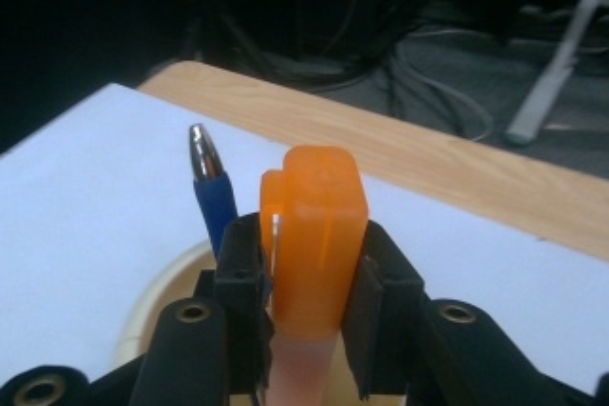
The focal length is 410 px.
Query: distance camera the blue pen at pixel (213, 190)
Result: Depth: 12.4 cm.
